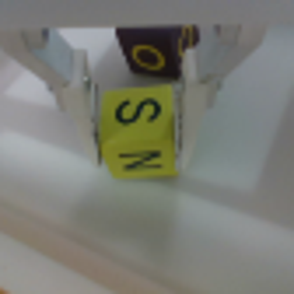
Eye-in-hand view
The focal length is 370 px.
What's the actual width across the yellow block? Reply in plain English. 3.1 cm
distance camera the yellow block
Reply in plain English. That's 15.8 cm.
